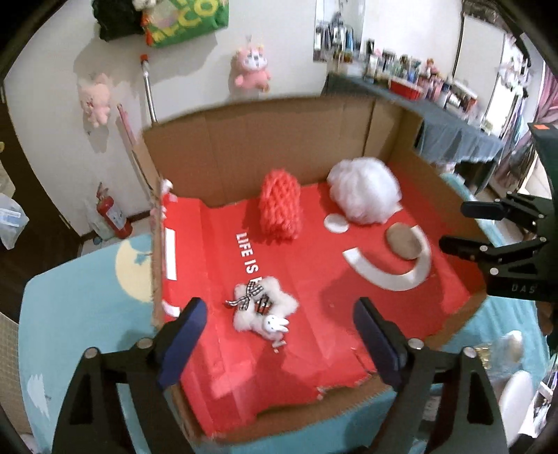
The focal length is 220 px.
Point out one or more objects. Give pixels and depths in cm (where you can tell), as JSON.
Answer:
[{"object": "red knitted pouch", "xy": [280, 206], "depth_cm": 21.8}, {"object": "round tan sponge", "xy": [404, 241], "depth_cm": 24.3}, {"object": "cardboard box", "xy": [265, 140], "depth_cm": 22.7}, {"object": "light blue mat", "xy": [70, 296]}, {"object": "bunny", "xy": [263, 310], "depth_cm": 19.0}, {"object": "white mesh puff", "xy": [364, 188]}]

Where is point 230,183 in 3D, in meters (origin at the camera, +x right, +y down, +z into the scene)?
(-0.063, -0.074, 0.259)

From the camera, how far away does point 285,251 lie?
0.797ft

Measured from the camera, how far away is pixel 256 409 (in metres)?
0.140

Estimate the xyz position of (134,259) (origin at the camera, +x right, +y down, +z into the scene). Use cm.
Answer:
(-19.3, 2.2, 23.7)

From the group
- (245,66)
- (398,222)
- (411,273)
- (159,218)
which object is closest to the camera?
(159,218)

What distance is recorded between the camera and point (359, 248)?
0.246 meters

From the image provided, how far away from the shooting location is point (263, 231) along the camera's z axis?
0.245 metres

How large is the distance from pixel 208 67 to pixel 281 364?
3.642 ft

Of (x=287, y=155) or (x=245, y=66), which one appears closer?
(x=287, y=155)

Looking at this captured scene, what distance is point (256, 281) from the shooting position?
0.723 feet

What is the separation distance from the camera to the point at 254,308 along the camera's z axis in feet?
0.616

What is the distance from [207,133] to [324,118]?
0.453ft

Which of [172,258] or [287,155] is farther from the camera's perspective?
[287,155]

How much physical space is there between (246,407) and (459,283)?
0.294 m

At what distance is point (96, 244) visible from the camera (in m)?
1.125

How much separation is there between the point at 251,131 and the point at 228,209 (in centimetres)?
11.0

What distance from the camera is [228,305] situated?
199mm
